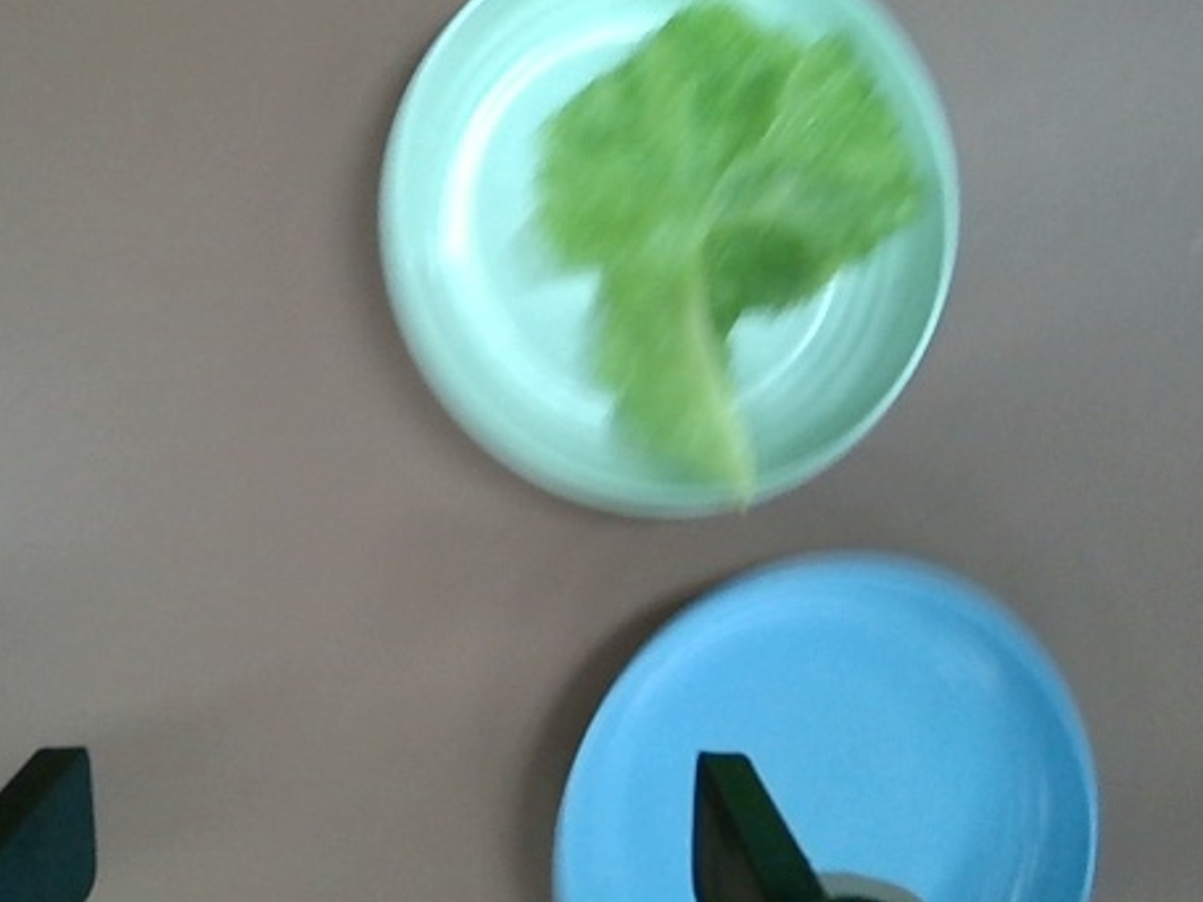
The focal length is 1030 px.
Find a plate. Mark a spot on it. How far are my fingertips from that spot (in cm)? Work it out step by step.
Where the fingertips would meet: at (392, 809), depth ~ 16.4 cm
Plate: at (908, 726), depth ~ 36.8 cm
Forward = object depth - fingertip depth = 36.8 - 16.4 = 20.4 cm
Right of the fingertips ~ 17.4 cm
Down from the fingertips ~ 4.8 cm
Straight-line distance = sqrt(forward**2 + right**2 + down**2) = sqrt(20.4**2 + 17.4**2 + 4.8**2) = 27.2 cm
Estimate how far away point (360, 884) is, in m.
0.357
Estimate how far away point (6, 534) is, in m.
0.342
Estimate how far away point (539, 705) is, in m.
0.363
